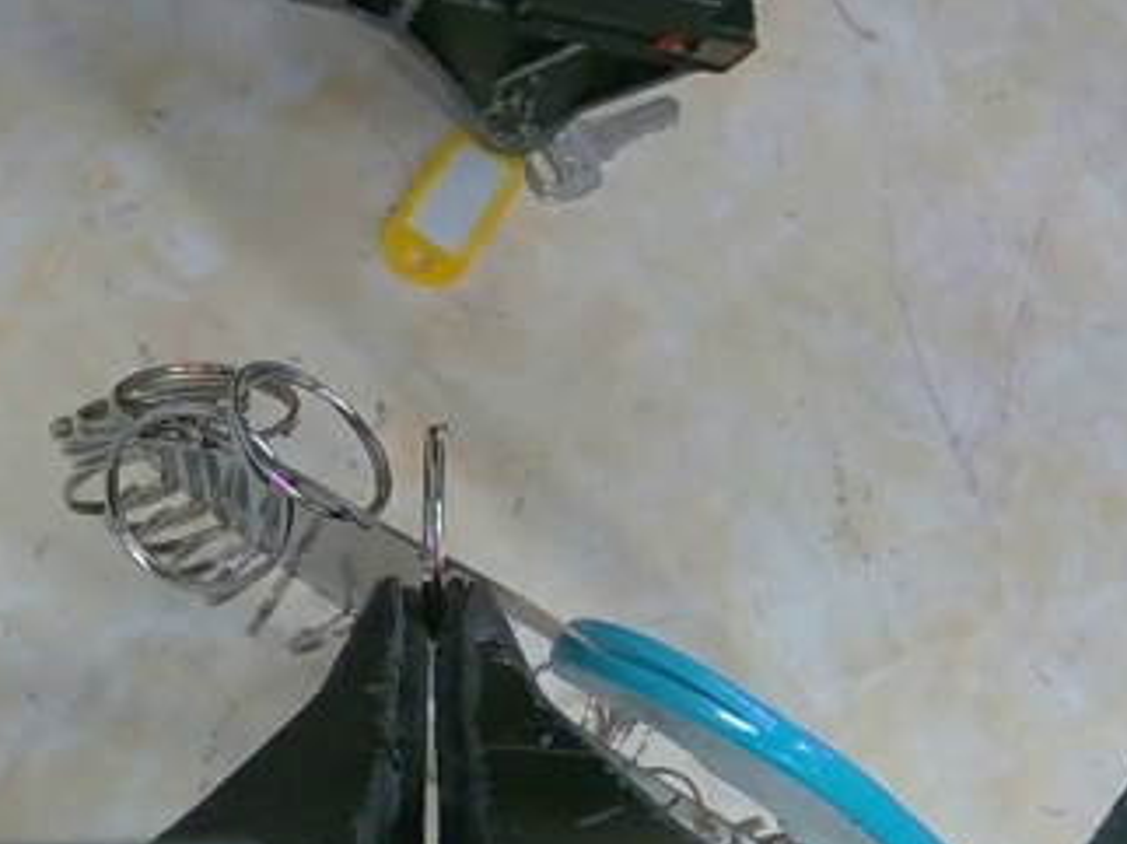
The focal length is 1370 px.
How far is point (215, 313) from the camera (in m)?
0.31
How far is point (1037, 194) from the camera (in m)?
0.39
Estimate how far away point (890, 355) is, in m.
0.36
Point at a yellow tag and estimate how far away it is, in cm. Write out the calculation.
Pixel: (463, 194)
Edge pixels: (415, 187), (489, 239)
Apparent span = √((489 − 415)² + (239 − 187)²) = 90 px
Real span ≈ 2.2 cm
Distance from the camera = focal length × real span ÷ apparent span = 1370 × 2.2 ÷ 90 = 33.5 cm
